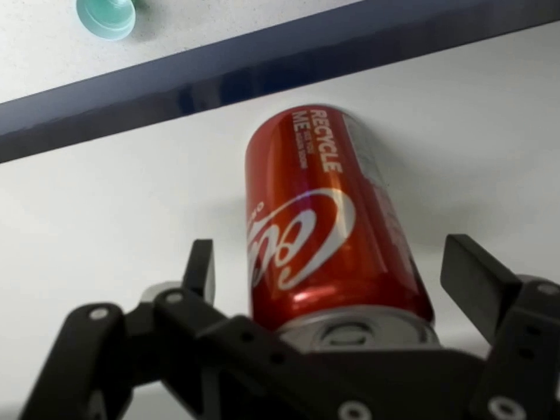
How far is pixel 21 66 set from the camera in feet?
2.67

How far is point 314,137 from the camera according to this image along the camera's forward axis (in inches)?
6.66

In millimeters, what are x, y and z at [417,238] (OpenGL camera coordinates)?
(77, -16, -247)

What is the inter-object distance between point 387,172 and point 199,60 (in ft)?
0.37

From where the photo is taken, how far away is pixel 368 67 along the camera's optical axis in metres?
0.18

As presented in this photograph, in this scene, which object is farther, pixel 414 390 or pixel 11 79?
pixel 11 79

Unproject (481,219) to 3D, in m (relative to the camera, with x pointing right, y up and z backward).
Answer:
(0.108, -0.005, -0.239)

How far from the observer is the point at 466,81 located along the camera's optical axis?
186 mm

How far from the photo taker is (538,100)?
0.20m

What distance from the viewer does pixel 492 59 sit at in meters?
0.18

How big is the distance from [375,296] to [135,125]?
0.424 ft

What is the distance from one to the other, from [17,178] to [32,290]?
0.291 feet

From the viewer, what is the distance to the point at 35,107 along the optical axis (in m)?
0.22

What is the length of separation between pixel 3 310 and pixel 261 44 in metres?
0.23

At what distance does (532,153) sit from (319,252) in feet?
0.45

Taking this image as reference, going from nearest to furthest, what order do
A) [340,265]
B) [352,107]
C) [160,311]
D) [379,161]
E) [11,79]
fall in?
[160,311]
[340,265]
[352,107]
[379,161]
[11,79]

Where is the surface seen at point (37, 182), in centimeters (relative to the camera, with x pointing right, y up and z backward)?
(-11.7, 1.3, -19.8)

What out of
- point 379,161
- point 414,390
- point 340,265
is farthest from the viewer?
point 379,161

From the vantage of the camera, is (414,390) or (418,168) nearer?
(414,390)

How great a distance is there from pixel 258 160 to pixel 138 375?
0.10m

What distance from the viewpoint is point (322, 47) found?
7.88 inches

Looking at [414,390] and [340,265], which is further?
[340,265]

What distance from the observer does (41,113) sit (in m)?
0.22
